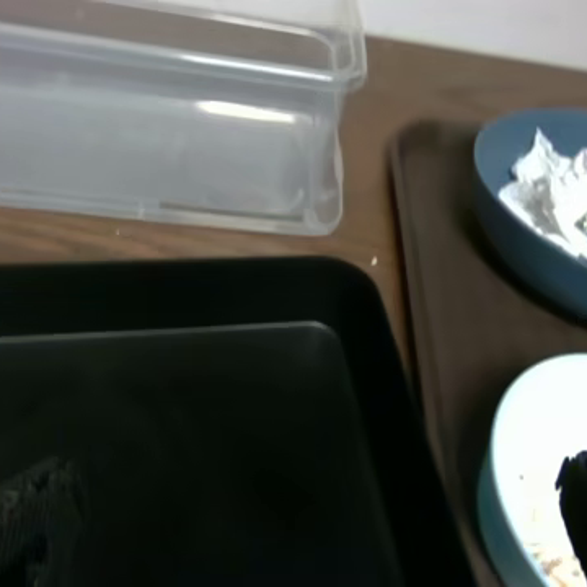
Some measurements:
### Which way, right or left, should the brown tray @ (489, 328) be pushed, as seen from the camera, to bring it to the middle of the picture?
Left

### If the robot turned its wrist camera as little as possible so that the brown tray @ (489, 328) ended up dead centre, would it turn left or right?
Right

